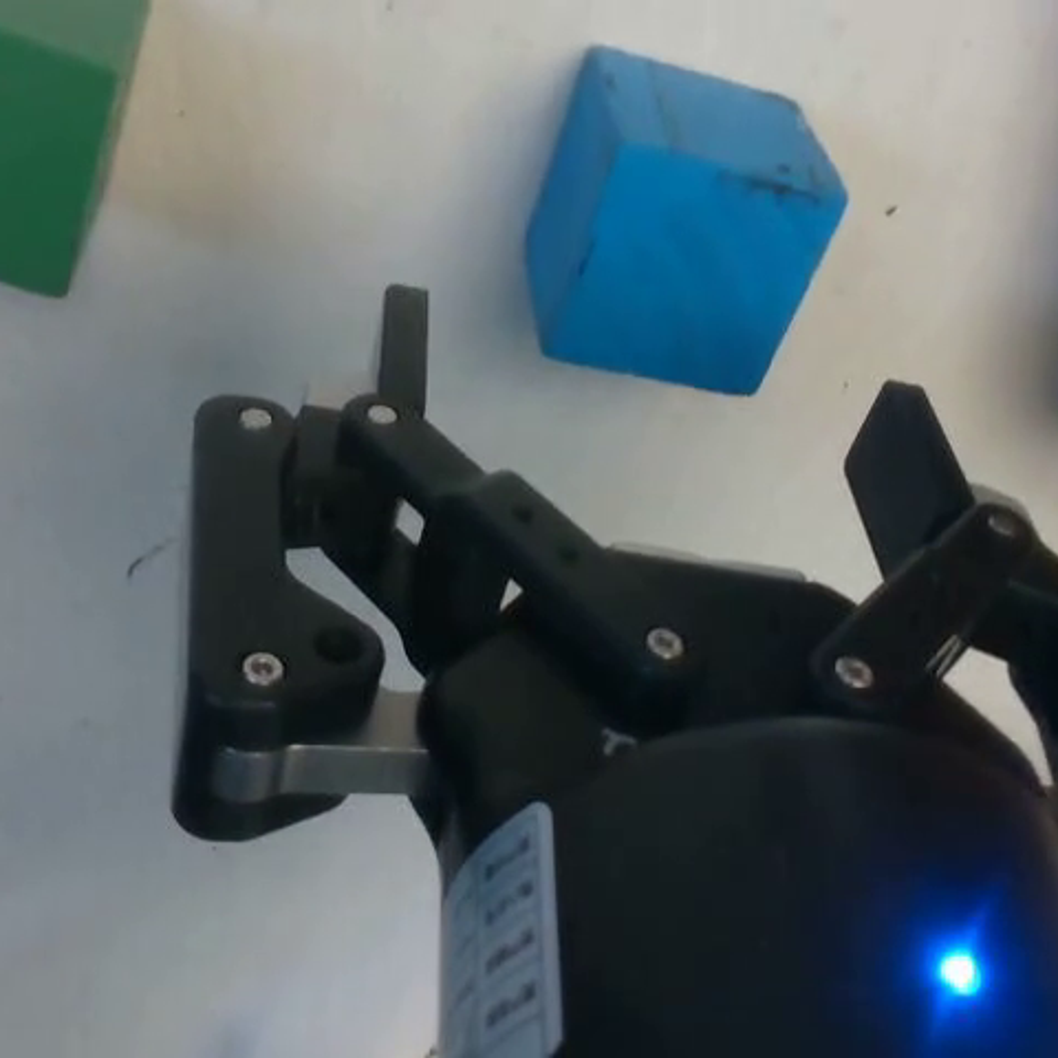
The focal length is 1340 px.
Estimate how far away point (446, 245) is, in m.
0.322
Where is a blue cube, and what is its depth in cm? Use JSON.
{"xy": [679, 219], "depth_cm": 26.5}
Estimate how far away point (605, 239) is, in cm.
26.7
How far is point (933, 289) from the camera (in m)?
0.336
